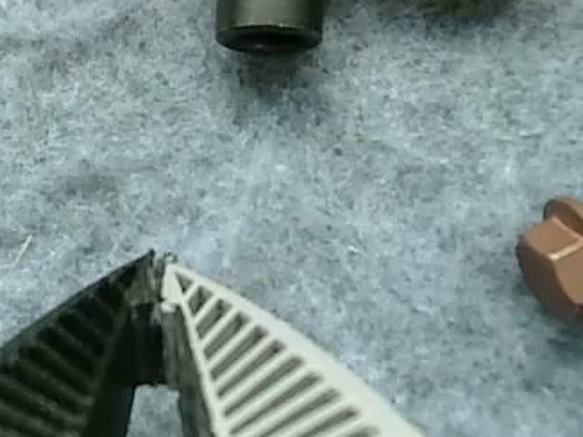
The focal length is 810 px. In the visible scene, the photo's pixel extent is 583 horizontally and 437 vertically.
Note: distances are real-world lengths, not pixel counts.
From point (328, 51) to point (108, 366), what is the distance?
0.068 metres

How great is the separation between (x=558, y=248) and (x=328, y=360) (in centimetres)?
4.2

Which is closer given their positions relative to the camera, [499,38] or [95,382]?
[95,382]

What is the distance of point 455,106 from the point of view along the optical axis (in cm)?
14.0

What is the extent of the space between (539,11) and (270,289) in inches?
2.57

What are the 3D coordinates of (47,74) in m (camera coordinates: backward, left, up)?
(-0.142, 0.044, 0.026)

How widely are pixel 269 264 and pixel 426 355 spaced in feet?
0.097

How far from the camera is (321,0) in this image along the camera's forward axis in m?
0.131

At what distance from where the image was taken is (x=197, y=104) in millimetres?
141

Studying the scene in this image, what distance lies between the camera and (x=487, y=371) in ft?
0.452

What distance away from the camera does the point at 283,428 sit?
9.3 cm

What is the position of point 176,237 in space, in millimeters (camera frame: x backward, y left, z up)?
(-140, 20, -3)

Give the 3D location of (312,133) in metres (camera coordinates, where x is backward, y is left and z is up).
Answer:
(-0.140, -0.004, 0.015)

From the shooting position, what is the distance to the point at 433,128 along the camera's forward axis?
14.0cm

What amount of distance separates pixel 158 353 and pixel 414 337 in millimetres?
43

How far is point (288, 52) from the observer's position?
0.141 meters

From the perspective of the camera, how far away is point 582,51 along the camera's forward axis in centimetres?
14.0

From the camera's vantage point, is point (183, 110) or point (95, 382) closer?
point (95, 382)

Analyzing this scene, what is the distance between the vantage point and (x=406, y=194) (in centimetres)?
13.9

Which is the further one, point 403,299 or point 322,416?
point 403,299

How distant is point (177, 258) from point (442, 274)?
44 millimetres
